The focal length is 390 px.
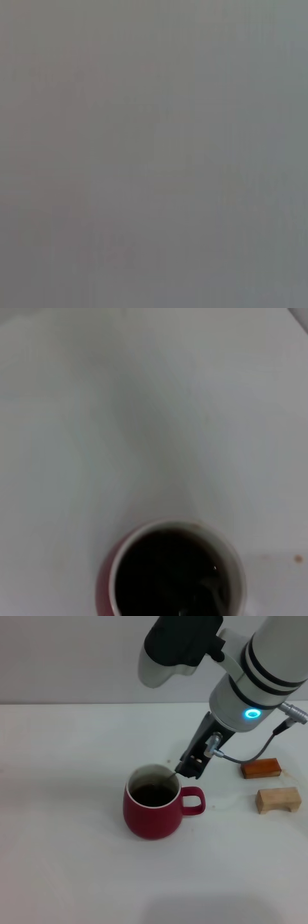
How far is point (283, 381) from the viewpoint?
0.396 meters

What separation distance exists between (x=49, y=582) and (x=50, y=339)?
0.224 m

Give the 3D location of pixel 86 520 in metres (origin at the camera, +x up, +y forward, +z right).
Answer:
(-0.047, 0.311, -0.054)

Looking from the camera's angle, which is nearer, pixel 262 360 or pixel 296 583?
pixel 296 583

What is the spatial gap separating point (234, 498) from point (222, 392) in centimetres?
10.7

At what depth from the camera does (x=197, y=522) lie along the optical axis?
32.4 cm

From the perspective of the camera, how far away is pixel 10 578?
0.941 ft

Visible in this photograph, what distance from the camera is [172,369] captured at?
380mm

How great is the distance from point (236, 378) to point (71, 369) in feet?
0.530

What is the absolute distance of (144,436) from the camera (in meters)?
0.348

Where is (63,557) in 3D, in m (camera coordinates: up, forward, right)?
(-0.073, 0.298, -0.069)

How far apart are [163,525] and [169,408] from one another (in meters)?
0.113

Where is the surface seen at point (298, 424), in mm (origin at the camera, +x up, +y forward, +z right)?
(36, 379, 139)

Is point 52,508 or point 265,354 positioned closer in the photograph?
point 52,508

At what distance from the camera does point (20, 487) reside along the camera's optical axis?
1.027 ft

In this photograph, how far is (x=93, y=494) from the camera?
321 mm

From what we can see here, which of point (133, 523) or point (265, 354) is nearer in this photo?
point (133, 523)

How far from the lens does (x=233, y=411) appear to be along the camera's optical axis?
14.67 inches

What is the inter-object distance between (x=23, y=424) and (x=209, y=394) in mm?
174

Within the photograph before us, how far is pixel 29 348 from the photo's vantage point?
0.364 metres

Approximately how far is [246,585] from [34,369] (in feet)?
0.862
